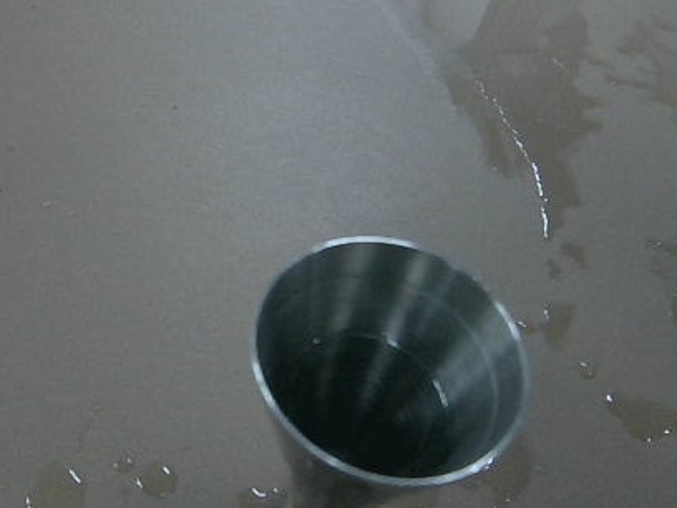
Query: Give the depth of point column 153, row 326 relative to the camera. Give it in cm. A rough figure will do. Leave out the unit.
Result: 26
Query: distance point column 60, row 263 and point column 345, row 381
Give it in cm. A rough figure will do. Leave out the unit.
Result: 15
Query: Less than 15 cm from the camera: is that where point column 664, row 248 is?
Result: no
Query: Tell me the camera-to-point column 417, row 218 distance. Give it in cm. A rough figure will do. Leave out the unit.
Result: 32
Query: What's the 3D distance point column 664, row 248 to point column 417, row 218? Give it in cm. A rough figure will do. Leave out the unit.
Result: 11
